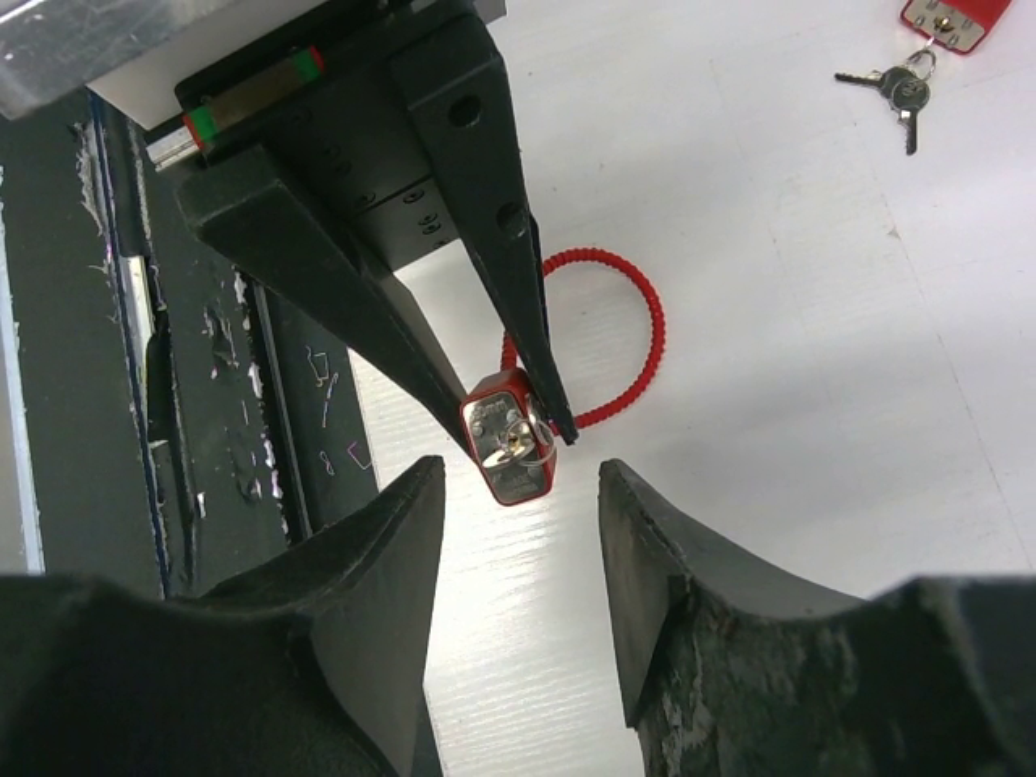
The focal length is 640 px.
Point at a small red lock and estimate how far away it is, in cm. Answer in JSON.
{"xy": [512, 445], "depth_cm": 16.9}
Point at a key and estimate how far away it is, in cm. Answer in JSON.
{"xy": [912, 93], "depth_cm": 26.2}
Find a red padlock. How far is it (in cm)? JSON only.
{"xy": [959, 25], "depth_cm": 25.4}
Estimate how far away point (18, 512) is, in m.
0.294
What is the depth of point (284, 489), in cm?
28.1
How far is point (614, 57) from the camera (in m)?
0.288
